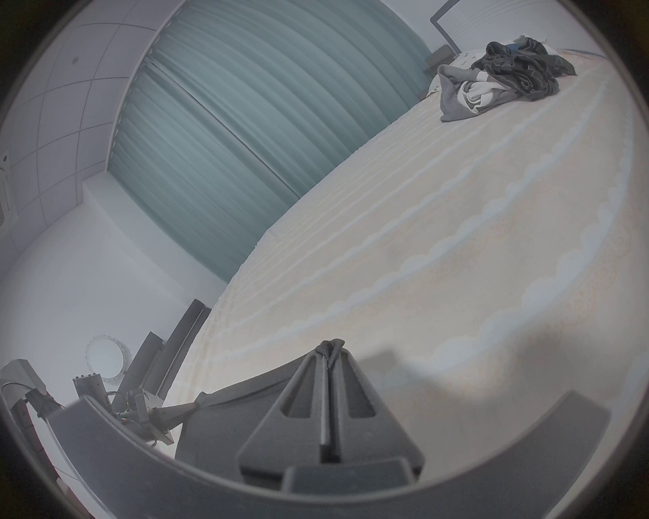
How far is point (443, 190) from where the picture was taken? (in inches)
6.4 in
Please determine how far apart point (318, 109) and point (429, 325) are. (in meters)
1.568 m
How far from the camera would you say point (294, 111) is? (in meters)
1.105 m
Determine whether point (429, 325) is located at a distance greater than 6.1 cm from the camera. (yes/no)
yes
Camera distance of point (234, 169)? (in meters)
1.390 m
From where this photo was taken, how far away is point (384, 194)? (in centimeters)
26.6 cm
